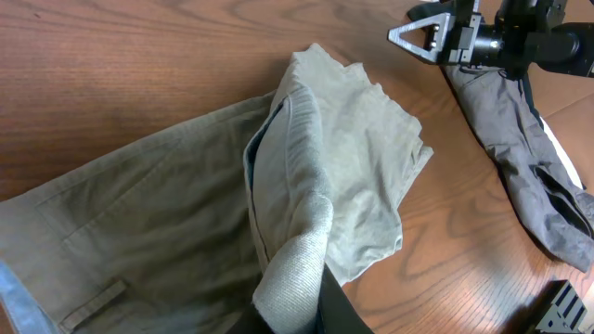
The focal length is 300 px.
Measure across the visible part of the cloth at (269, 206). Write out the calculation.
Physical span ≈ 50.5 cm
Edge pixels: (49, 318), (419, 131)
Span in the image = √((419 - 49)² + (318 - 131)²) = 415 px
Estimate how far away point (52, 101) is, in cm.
30.5
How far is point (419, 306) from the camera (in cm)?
40.8
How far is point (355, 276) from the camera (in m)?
0.366
